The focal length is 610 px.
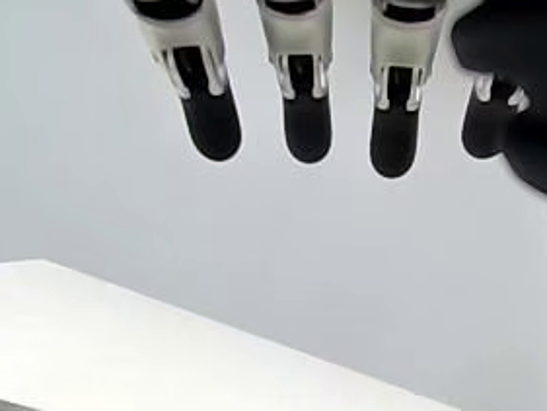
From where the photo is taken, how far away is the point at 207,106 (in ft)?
0.575

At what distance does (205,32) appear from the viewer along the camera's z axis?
0.154 m

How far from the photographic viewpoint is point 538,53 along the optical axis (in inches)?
2.14

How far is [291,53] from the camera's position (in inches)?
6.74

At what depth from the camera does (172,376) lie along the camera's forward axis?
561 millimetres

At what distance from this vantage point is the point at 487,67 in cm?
6.1

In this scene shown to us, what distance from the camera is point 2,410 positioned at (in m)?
0.320

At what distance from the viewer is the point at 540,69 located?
55 millimetres

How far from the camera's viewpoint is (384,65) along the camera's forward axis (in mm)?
162
